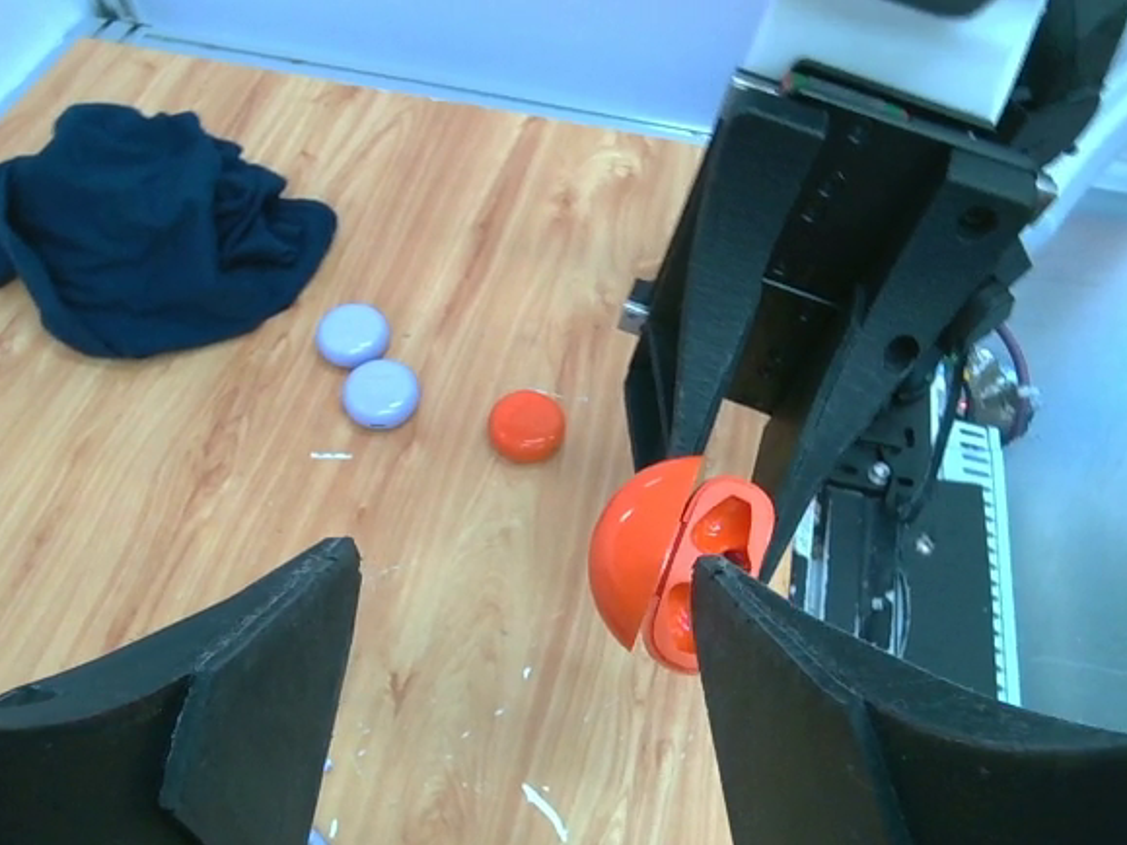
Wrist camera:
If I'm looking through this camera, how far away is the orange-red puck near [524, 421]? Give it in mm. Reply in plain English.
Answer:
The orange-red puck near [524, 421] lies at roughly 481 mm from the camera.
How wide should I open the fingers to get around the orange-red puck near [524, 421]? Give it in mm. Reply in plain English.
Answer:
The width of the orange-red puck near [524, 421] is 48 mm.
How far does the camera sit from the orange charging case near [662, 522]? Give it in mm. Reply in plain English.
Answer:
Seen from the camera, the orange charging case near [662, 522] lies at a depth of 166 mm.
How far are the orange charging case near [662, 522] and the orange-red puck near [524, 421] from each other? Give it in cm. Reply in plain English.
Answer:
The distance separating the orange charging case near [662, 522] and the orange-red puck near [524, 421] is roughly 32 cm.
